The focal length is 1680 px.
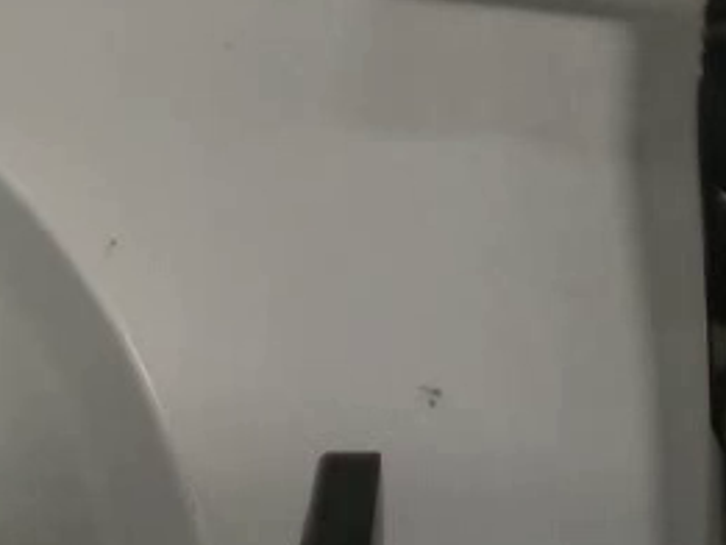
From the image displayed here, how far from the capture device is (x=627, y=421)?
0.240m

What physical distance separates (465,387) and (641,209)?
0.118ft

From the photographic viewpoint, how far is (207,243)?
0.795ft

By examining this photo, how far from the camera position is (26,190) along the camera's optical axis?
0.243m

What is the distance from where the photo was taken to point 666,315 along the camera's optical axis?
24.0cm

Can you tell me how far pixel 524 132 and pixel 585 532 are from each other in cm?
5.8

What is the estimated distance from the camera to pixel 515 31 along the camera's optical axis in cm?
24.1

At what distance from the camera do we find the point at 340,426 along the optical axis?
0.241 meters

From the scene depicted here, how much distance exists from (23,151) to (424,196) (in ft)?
0.189

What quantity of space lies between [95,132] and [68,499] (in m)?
0.052

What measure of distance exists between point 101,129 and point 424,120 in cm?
4.6

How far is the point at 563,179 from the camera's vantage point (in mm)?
241

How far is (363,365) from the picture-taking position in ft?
0.792

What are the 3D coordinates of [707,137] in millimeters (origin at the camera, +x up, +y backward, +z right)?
(19, -232, 48)

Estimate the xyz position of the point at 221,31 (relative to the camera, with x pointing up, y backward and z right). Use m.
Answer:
(0.035, -0.243, -0.020)

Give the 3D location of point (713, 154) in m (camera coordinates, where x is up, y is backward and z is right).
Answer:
(0.016, -0.232, 0.049)

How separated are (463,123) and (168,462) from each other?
65 mm

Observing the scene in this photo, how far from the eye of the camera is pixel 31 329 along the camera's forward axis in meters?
0.228
